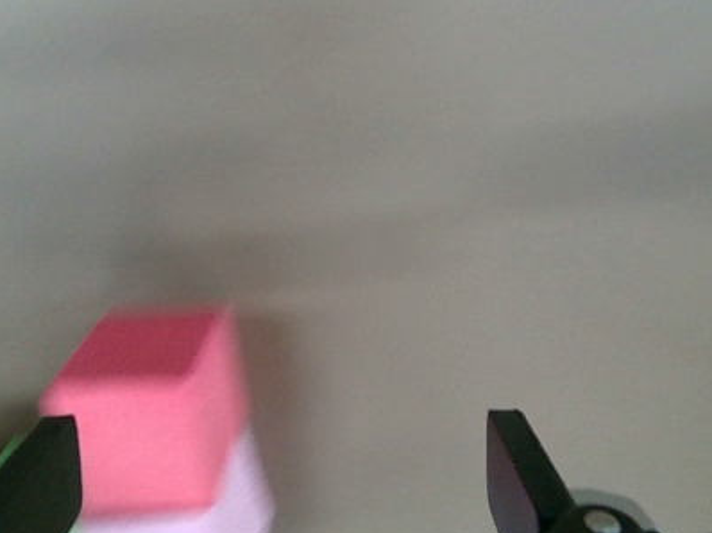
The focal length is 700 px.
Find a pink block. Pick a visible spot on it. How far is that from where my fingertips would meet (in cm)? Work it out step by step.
Where the fingertips would meet: pixel (284, 424), depth ≈ 16.4 cm
Pink block: pixel (152, 389), depth ≈ 26.0 cm
Forward = object depth − fingertip depth = 26.0 − 16.4 = 9.6 cm
Right of the fingertips ≈ -5.6 cm
Down from the fingertips ≈ 2.2 cm
Total distance = √(forward² + right² + down²) = √(9.6² + (-5.6)² + 2.2²) = 11.3 cm
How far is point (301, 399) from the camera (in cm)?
33.0
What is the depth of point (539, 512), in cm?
11.3
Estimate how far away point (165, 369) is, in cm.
27.0
